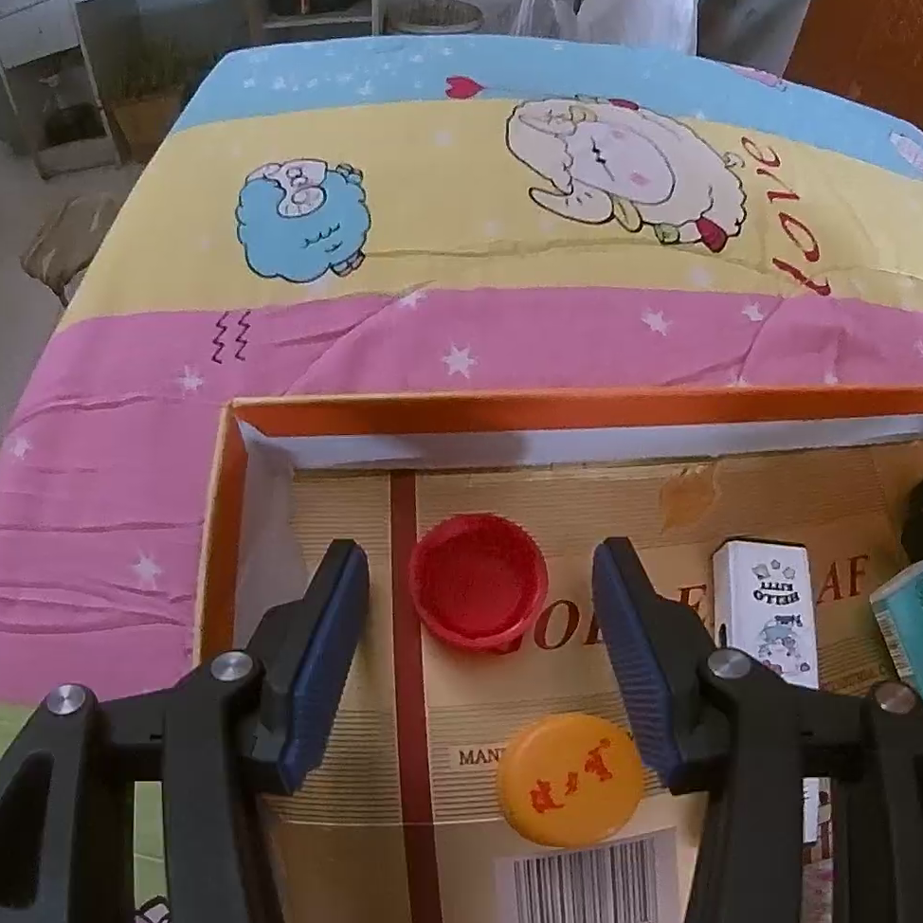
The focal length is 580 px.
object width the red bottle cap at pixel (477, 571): 3.0cm
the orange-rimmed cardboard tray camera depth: 9.4cm
